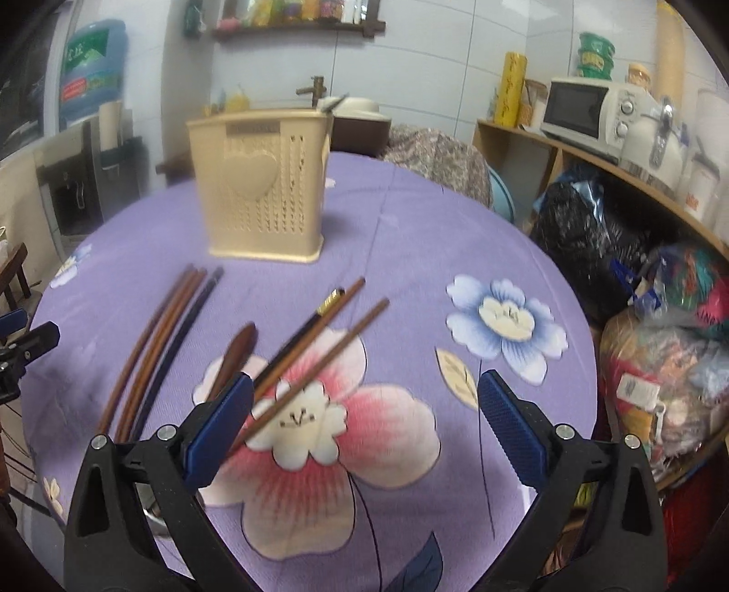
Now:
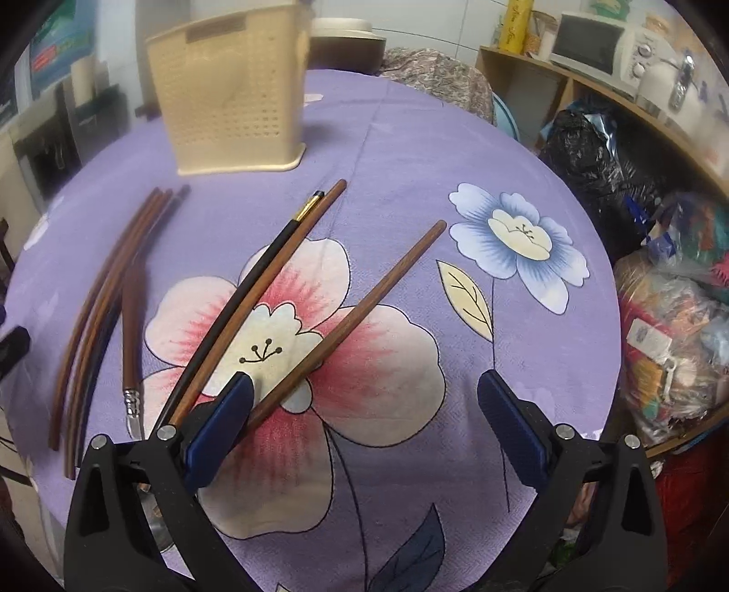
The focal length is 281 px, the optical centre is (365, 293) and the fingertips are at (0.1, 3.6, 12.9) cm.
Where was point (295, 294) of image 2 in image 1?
[322, 375]
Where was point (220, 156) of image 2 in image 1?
[250, 243]
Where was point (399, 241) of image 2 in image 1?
[404, 331]
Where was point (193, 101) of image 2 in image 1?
[230, 192]
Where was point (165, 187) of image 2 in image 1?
[199, 265]
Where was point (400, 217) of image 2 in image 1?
[404, 310]
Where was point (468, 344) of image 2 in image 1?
[459, 414]
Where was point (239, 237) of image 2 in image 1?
[271, 323]
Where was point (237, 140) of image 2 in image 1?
[267, 232]
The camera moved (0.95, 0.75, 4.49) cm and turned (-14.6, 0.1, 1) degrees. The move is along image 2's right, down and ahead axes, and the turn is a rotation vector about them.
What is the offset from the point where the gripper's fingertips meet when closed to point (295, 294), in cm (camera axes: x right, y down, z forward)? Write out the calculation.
In image 1: (322, 375)
Lens distortion: small
With the camera's turn undone = (322, 375) rotated by (14.6, -0.1, -1) degrees = (324, 302)
Parallax in x = 324 - 295 = 29 px
Pixels from centre = 324 - 365 = -41 px
Depth = (focal length * move right - pixels from centre * move ahead) / parallax = (281 * 0.95 - (-41) * 4.49) / 29 = (266.95 - (-184.09)) / 29 = 451.04 / 29 = 15.6 cm
Right of the camera = (x - centre x) * depth / focal length = (295 - 365) * 15.6 / 281 = -3.9 cm
Down from the camera = (y - centre y) * depth / focal length = (294 - 293) * 15.6 / 281 = 0.1 cm
Offset = (right, down, depth) - fingertips = (-3.9, 0.1, 15.6) - (0.1, 3.6, 12.9) = (-4.0, -3.5, 2.7) cm
If I closed now, would that point be between the fingertips? no
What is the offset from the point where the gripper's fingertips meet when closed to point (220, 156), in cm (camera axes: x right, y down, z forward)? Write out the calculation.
In image 1: (250, 243)
Lens distortion: too large to triangulate
Depth ~ 21.3 cm
Right of the camera ~ -13.5 cm
Down from the camera ~ -12.8 cm
Offset = (right, down, depth) - fingertips = (-13.5, -12.8, 21.3) - (0.1, 3.6, 12.9) = (-13.6, -16.4, 8.4) cm
If I closed now, would that point be between the fingertips? no
